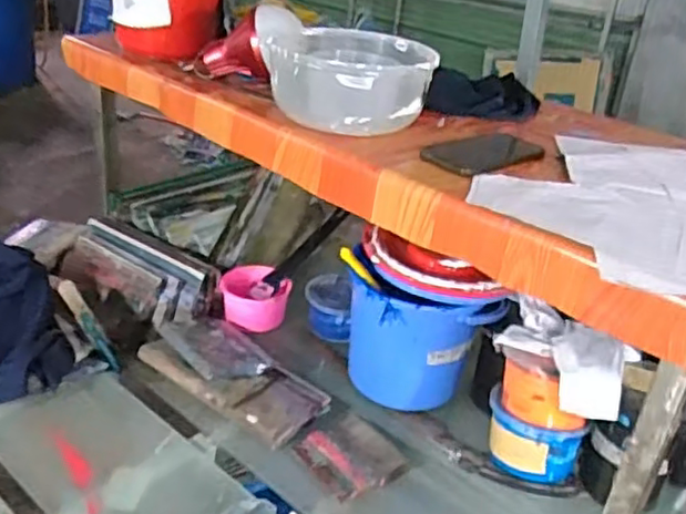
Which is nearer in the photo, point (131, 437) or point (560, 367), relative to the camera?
point (560, 367)

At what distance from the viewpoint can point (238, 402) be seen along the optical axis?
3.283 ft

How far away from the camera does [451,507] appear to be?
2.965 ft

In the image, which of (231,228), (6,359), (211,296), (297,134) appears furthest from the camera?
(231,228)

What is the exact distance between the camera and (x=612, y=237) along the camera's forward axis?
2.338ft

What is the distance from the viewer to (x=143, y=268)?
120.8cm

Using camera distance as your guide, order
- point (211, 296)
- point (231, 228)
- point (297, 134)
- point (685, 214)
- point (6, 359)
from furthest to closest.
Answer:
point (231, 228)
point (211, 296)
point (6, 359)
point (297, 134)
point (685, 214)

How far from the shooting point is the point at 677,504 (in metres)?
0.93

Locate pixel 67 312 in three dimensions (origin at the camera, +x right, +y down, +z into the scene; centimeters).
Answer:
(-43.1, 8.7, 111.6)

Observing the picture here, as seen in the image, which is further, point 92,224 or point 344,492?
point 92,224

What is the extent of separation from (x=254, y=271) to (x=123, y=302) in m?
0.22

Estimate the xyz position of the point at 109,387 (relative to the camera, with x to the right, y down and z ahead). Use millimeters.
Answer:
(-359, 200, 1098)

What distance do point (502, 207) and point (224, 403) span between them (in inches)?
18.79

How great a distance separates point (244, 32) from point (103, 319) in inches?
19.73

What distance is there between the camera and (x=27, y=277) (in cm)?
109.4

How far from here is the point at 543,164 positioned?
2.969 ft

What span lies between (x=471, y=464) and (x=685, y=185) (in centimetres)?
44.8

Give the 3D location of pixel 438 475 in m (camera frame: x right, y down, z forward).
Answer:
(0.126, 0.289, 0.942)

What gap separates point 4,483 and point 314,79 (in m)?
0.66

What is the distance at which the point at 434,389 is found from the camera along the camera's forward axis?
102.1cm

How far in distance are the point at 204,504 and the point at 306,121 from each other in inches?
19.93

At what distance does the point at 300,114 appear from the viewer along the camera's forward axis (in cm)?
93.0

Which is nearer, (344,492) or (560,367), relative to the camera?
(560,367)
